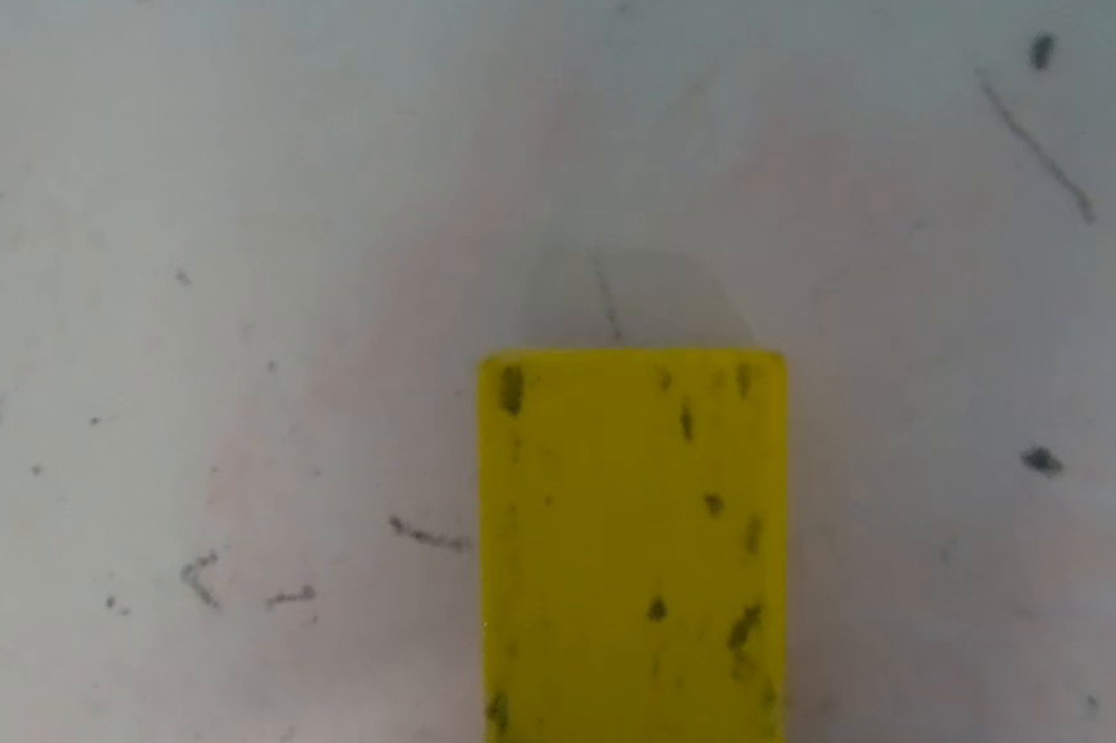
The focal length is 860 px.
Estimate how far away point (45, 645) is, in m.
0.113
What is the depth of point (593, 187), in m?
0.098
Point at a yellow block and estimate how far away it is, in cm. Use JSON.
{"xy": [625, 444], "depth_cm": 7.9}
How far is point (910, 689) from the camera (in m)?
0.095
